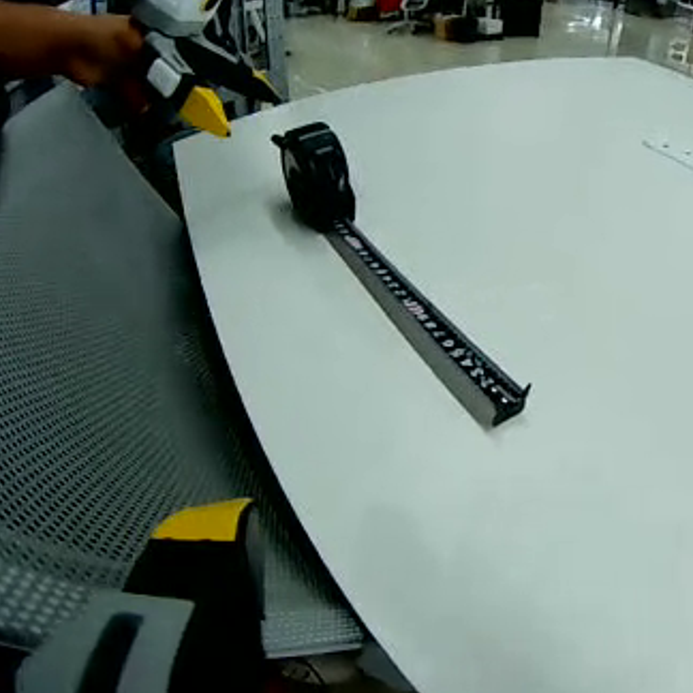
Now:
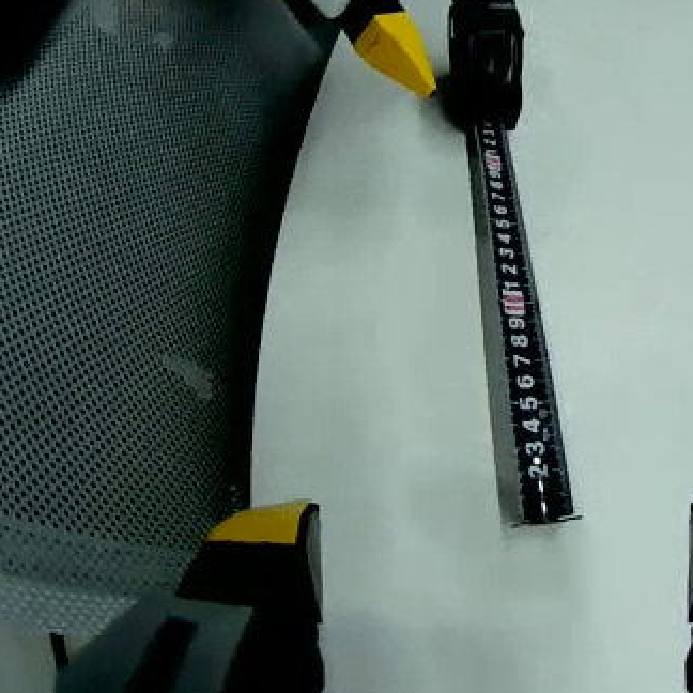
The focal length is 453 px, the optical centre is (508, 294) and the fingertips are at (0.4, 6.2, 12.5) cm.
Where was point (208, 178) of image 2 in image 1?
[138, 278]
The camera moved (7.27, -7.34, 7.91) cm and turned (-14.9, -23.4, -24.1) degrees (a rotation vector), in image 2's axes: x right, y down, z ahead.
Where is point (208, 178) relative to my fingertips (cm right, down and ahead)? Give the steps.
Match in image 1: (138, 278)
Lens distortion: too large to triangulate
Depth ≈ 22.7 cm
Right of the camera ≈ -18.4 cm
Down from the camera ≈ -7.2 cm
From the fingertips = (right, down, depth) - fingertips = (-18.4, -7.2, 22.7) - (0.4, 6.2, 12.5) = (-18.8, -13.4, 10.2) cm
If I closed now, would that point be between the fingertips? no
